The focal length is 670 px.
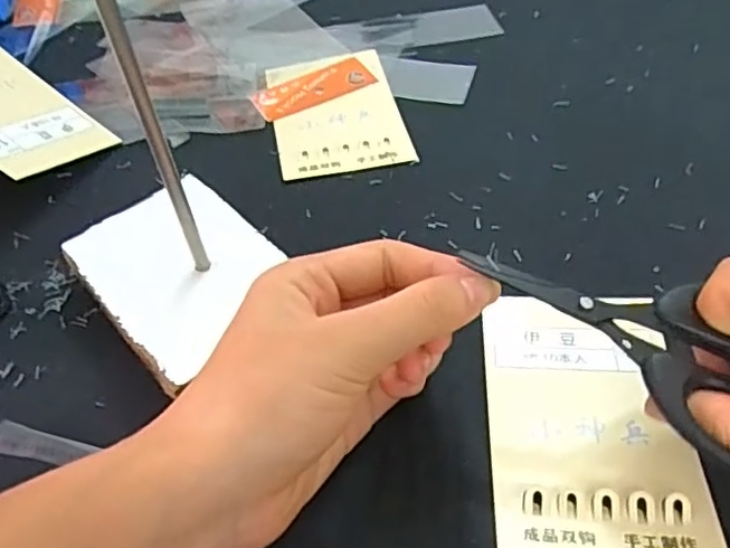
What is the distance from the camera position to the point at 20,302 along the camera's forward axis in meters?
0.294

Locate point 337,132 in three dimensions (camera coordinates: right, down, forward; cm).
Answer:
(-1.5, -7.7, 36.5)

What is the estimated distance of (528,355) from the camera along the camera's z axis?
10.32 inches

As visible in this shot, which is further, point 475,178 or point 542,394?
point 475,178

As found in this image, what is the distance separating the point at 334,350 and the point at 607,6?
36.2 cm

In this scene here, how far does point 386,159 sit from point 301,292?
0.482 ft

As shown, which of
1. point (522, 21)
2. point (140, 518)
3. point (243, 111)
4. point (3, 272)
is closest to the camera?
point (140, 518)

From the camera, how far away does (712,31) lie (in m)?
0.415

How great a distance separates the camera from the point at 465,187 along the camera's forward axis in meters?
0.330

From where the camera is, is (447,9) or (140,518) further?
(447,9)

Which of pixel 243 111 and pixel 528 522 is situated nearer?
pixel 528 522

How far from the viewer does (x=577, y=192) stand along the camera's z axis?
1.065ft

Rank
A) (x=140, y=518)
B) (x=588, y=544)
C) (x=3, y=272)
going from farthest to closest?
(x=3, y=272) → (x=588, y=544) → (x=140, y=518)

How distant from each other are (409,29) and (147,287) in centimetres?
25.8

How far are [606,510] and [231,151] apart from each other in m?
0.251

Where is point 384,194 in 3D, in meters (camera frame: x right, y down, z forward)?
(0.009, -0.039, 0.330)

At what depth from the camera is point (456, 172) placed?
0.337m

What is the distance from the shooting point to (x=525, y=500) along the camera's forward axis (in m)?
0.217

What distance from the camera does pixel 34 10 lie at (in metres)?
0.470

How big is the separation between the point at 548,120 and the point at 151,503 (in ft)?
0.931

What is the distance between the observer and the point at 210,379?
7.43 inches

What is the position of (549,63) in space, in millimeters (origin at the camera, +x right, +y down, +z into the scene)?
(110, -125, 400)

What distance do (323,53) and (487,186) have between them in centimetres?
15.8
